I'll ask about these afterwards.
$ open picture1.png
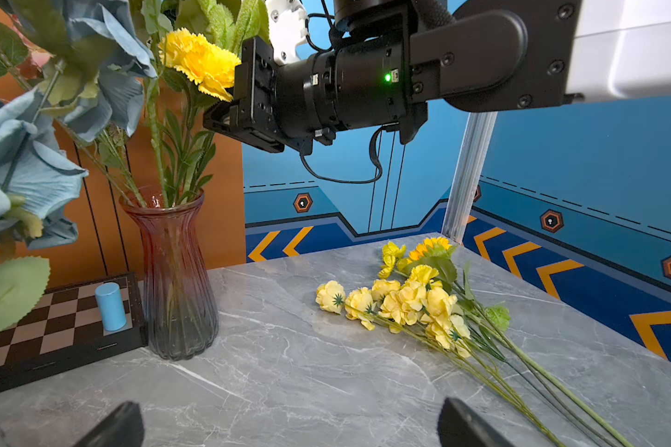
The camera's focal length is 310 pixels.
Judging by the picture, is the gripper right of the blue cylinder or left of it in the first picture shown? right
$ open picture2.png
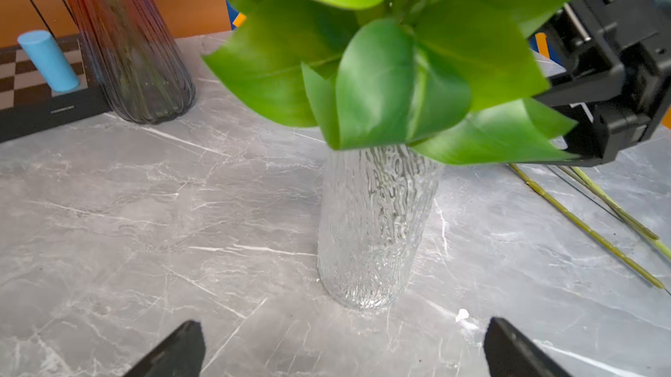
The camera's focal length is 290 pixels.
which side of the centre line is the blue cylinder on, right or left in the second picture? left
